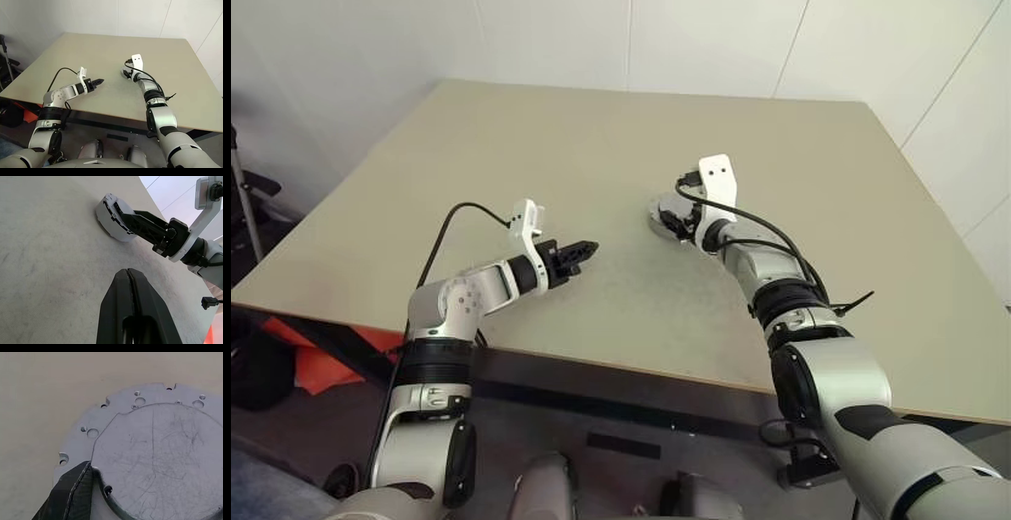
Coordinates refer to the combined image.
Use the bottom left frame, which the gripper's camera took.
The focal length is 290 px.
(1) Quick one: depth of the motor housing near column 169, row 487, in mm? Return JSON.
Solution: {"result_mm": 94}
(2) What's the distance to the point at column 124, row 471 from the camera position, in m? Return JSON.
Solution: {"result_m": 0.099}
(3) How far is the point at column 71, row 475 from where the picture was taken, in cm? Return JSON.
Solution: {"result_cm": 9.0}
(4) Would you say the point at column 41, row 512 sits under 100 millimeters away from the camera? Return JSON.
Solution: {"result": true}
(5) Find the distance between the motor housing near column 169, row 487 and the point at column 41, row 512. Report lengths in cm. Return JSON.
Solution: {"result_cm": 4.2}
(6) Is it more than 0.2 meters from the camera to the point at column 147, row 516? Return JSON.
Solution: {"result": false}
